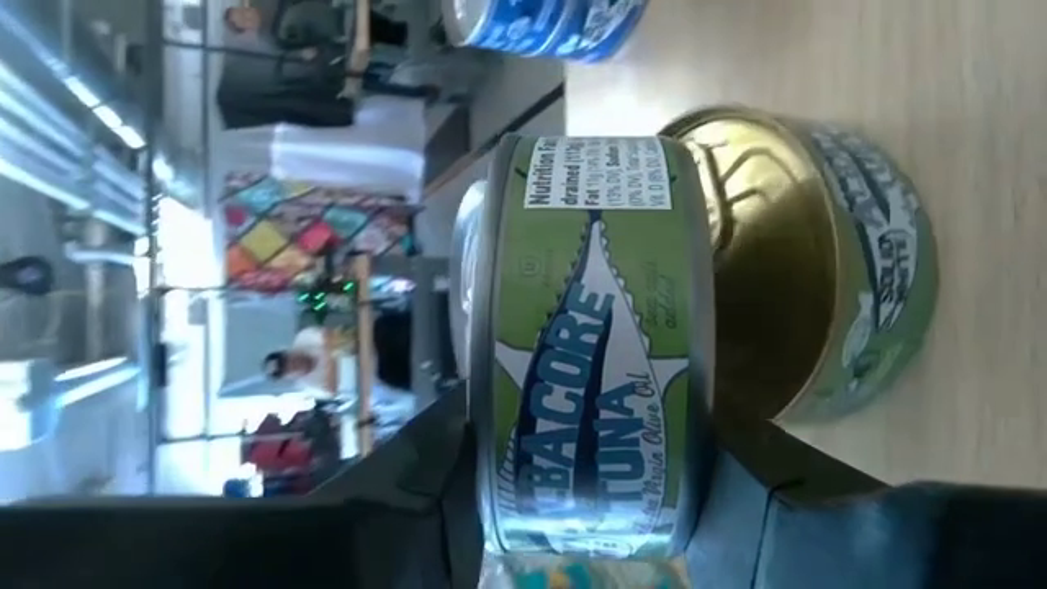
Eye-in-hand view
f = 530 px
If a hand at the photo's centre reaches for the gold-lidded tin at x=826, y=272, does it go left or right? right
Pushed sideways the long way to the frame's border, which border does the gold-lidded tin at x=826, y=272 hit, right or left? left
